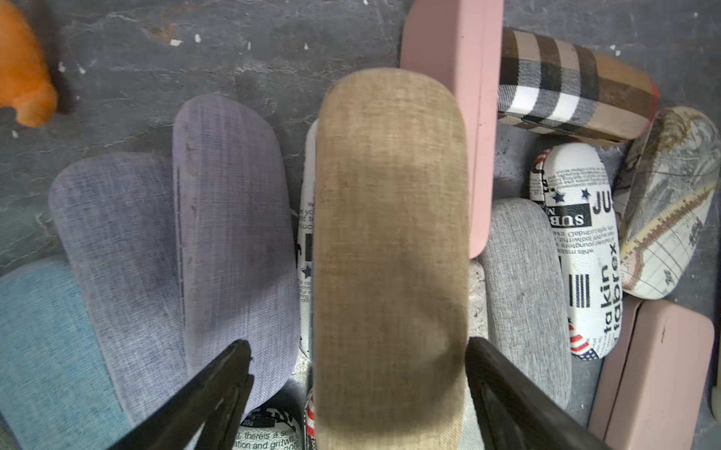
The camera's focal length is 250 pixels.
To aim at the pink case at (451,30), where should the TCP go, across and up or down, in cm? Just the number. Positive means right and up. (4.8, 10.9)
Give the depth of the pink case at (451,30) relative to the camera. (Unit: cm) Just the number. 13.2
